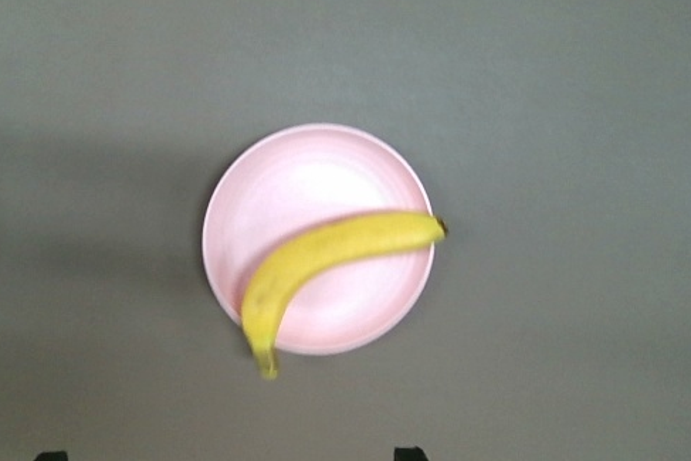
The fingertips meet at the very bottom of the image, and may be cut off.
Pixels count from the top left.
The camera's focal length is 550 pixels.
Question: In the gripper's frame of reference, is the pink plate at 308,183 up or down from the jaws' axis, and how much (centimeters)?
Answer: For the arm to point straight at the pink plate at 308,183, its up/down shift in the tool frame is 8.8 cm up.

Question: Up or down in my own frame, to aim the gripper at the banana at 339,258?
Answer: To aim directly at the banana at 339,258, the end effector must shift, in its own frame, up.

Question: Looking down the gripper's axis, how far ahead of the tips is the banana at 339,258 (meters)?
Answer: The forward offset of the banana at 339,258 from the gripper's fingertips along the gripper's axis is 0.282 m.

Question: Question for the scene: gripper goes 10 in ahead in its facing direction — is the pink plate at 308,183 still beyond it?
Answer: yes

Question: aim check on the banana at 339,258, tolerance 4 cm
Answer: no

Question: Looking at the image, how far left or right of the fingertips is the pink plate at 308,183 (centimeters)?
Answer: The left/right gap between the gripper fingers and the pink plate at 308,183 measures 4.7 cm to the right.

